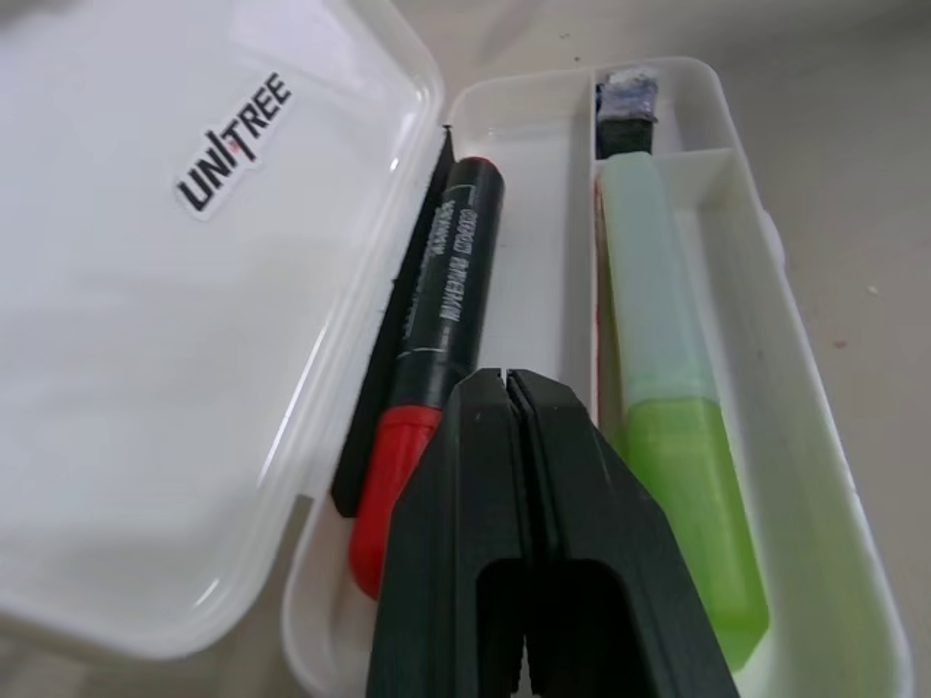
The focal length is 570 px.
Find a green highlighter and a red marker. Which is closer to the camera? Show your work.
Green highlighter: pixel (674, 435), depth ≈ 9.0 cm
Red marker: pixel (438, 355), depth ≈ 12.4 cm
Compare the depths: 9.0 < 12.4
Closer to the camera: green highlighter
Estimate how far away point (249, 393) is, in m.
0.113
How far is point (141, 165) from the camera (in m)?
0.108
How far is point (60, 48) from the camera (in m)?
0.102
